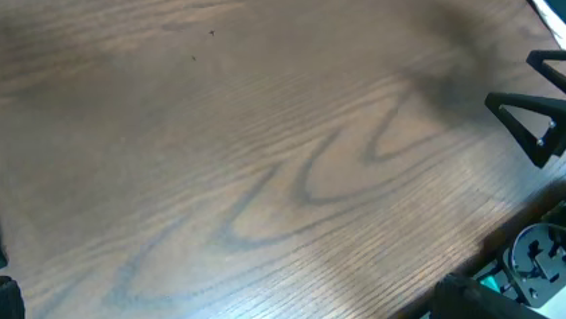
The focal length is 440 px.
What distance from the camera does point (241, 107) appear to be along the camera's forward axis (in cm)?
47.5

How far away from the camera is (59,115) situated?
40.8 cm

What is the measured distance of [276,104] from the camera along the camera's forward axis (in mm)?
489

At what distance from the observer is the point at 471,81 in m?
0.587

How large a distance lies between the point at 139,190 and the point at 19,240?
0.117 meters

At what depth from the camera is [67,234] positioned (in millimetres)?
390

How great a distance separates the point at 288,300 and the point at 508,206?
0.301 metres

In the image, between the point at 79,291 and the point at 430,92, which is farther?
the point at 430,92

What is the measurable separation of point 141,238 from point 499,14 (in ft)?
1.826

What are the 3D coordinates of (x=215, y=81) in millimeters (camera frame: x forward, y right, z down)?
(471, -75, -85)

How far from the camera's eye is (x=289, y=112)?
0.493 meters

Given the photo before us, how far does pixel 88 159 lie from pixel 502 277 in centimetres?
45.8

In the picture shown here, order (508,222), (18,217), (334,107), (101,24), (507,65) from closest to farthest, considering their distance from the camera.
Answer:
(18,217) → (101,24) → (334,107) → (508,222) → (507,65)

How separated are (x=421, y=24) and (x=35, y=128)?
1.567 feet

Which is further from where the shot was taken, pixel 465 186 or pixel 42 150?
pixel 465 186

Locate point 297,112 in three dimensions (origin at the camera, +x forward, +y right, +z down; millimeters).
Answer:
(496, 15, -53)

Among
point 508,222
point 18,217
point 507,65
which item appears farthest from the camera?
point 507,65

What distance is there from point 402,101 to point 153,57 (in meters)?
0.298

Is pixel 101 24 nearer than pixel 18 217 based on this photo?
No

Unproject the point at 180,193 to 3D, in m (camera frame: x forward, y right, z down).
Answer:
(0.434, -0.104, 0.034)

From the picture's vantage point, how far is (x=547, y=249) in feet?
1.724

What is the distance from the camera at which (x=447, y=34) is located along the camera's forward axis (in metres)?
0.592

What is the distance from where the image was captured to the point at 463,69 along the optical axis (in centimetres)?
58.7
